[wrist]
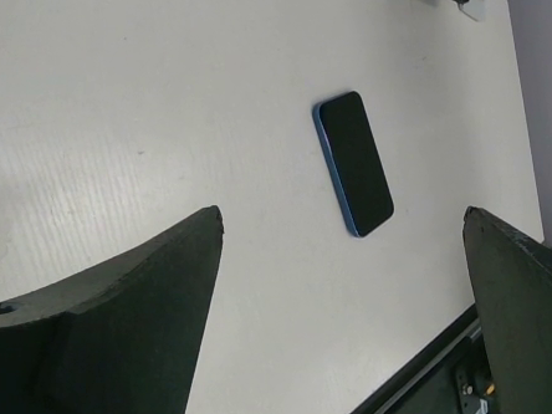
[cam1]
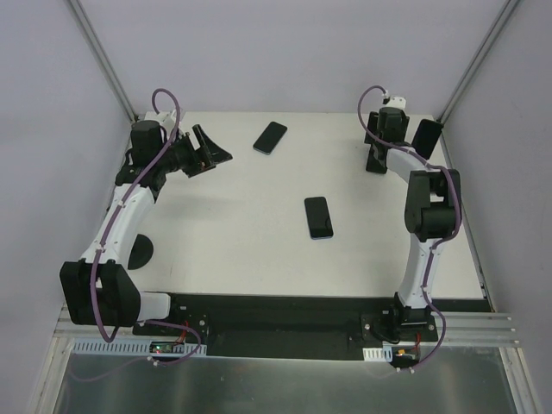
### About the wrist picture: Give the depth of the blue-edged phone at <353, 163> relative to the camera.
51.2 centimeters

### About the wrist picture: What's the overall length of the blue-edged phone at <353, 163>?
14.7 centimeters

